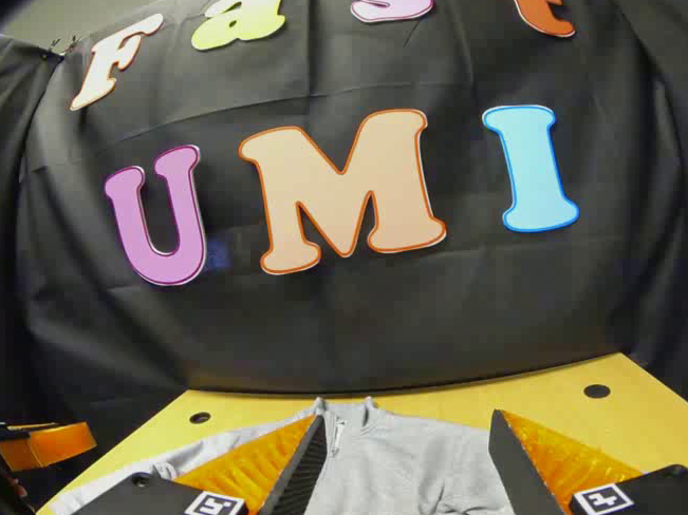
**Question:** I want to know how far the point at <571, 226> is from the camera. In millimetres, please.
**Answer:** 601 mm from the camera.

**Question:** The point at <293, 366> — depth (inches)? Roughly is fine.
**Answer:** The point at <293, 366> sits about 28 in away.

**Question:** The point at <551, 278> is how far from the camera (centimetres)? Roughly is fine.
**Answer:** The camera is 61 cm from the point at <551, 278>.

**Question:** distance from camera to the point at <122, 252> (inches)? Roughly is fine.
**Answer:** Estimated at 27 in.

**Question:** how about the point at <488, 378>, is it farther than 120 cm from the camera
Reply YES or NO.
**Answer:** NO

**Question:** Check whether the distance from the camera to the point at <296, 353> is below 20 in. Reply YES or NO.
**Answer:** NO

